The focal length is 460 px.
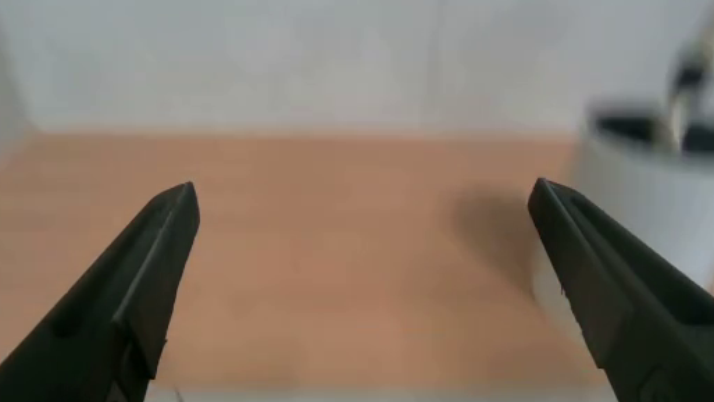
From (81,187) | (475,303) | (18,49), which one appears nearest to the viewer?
(475,303)

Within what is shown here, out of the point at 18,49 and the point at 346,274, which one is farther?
the point at 18,49

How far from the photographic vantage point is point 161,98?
2.881 feet

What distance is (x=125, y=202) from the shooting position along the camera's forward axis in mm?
595

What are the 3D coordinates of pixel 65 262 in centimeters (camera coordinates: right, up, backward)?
(-33.0, -6.9, -48.9)

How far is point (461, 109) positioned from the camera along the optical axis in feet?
3.113

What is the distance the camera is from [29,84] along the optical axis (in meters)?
0.841

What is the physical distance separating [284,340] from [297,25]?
0.611 m

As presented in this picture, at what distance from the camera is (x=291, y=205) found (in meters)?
0.607

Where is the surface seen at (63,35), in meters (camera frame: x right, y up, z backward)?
(-0.536, 0.302, -0.798)

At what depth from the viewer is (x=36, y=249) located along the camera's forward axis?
19.88 inches

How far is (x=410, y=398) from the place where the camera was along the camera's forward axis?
459 millimetres

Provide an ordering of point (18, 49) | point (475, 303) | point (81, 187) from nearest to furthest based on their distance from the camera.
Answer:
1. point (475, 303)
2. point (81, 187)
3. point (18, 49)

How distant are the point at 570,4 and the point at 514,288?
621mm

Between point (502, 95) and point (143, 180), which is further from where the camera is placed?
point (502, 95)

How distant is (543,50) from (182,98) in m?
0.713

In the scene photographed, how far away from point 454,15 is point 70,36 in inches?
27.81

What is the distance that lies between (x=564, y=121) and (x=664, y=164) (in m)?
0.666

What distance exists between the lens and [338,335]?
0.423 m

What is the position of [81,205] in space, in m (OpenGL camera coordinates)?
(-0.371, -0.005, -0.584)

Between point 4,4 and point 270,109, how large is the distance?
494 millimetres

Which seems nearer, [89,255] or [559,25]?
[89,255]

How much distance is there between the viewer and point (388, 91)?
0.915 meters
